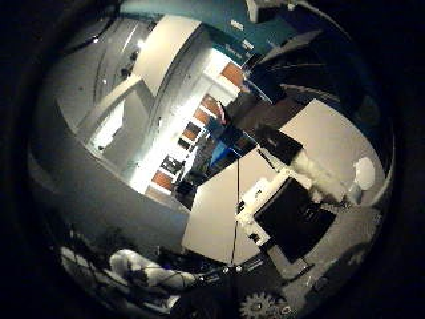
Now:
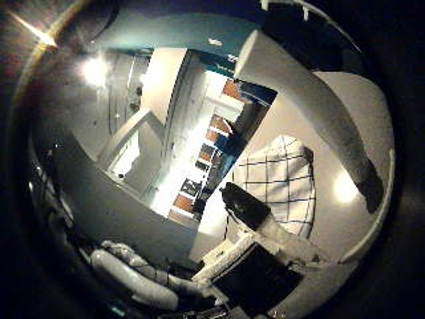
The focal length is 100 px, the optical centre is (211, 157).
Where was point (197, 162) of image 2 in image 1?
[179, 140]
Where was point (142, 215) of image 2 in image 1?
[125, 197]
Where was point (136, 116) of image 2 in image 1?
[125, 83]
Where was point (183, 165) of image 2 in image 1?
[166, 141]
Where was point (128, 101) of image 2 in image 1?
[119, 66]
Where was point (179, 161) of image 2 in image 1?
[163, 136]
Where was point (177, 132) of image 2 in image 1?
[166, 106]
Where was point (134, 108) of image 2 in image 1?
[125, 74]
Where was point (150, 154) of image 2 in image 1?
[134, 127]
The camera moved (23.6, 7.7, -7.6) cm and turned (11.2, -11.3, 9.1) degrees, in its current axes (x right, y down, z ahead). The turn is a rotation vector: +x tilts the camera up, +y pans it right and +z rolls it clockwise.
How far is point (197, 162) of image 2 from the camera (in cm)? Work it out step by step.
In image 1: (179, 140)
Lens distortion: small
Corrected for the turn = (179, 140) rotated by (-11.2, 11.3, -9.1) degrees = (199, 163)
Shift in x = 199 - 197 = 2 px, too small to triangulate
Depth by eye ≈ 592.2 cm
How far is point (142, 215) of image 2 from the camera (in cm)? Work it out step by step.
In image 1: (125, 197)
Lens distortion: too large to triangulate
Depth by eye ≈ 162.4 cm
